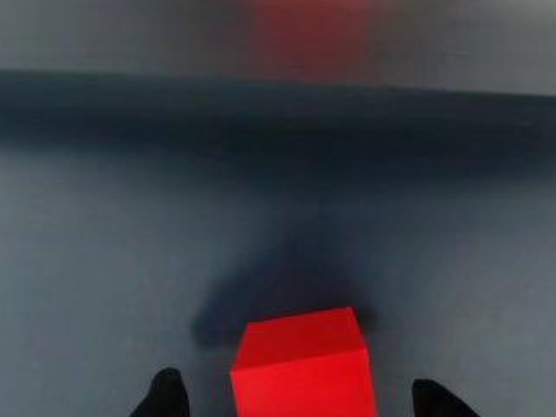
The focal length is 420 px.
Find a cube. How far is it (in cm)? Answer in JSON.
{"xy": [303, 405], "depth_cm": 10.3}
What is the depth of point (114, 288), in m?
0.128
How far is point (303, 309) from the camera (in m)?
0.133
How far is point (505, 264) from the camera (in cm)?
13.7
